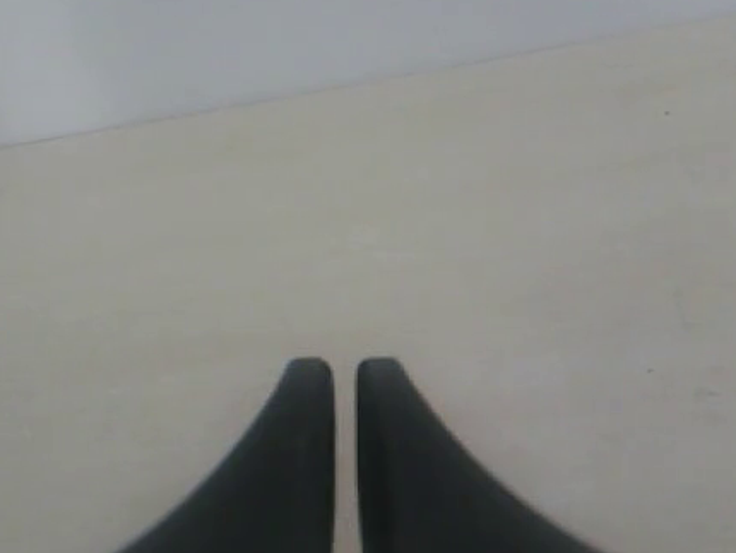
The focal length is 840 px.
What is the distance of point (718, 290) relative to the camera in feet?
1.388

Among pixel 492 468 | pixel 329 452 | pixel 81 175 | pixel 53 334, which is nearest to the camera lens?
pixel 329 452

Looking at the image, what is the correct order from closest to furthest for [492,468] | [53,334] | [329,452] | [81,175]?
[329,452] → [492,468] → [53,334] → [81,175]

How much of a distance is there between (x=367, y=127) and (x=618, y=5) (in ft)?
0.747

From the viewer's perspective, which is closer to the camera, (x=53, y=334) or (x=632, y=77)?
(x=53, y=334)

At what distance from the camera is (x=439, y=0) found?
2.069 ft

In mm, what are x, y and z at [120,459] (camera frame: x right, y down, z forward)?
(-113, 83, 389)

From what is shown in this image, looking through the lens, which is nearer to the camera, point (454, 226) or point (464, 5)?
point (454, 226)

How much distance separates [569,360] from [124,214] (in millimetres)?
313

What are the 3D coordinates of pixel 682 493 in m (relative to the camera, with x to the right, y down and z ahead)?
(0.120, 0.083, 0.336)

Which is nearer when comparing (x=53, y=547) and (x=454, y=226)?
(x=53, y=547)

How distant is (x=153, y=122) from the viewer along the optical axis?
665 mm

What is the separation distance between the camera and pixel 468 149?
0.566 m

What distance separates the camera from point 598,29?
26.30 inches

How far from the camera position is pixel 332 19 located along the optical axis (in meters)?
0.628

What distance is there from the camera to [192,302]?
472 mm

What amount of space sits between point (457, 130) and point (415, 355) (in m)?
0.226

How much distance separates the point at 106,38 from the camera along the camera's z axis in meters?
0.611

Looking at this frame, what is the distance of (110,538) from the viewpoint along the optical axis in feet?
1.169

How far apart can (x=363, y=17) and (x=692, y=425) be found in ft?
1.307

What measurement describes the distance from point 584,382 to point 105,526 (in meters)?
0.217

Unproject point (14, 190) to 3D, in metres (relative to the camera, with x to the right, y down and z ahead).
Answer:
(-0.257, -0.062, 0.606)

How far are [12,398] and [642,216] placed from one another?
1.153ft
